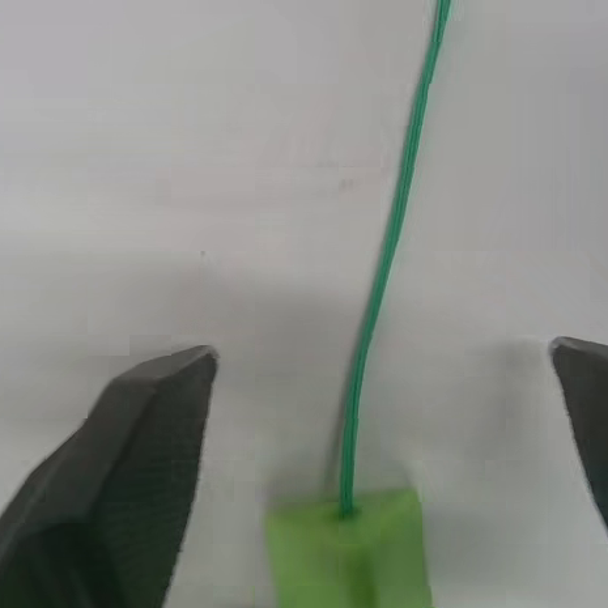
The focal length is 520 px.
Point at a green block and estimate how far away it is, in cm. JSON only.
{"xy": [352, 572], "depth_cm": 9.2}
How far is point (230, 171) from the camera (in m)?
0.114
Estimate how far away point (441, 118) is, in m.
0.117
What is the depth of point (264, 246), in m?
0.113
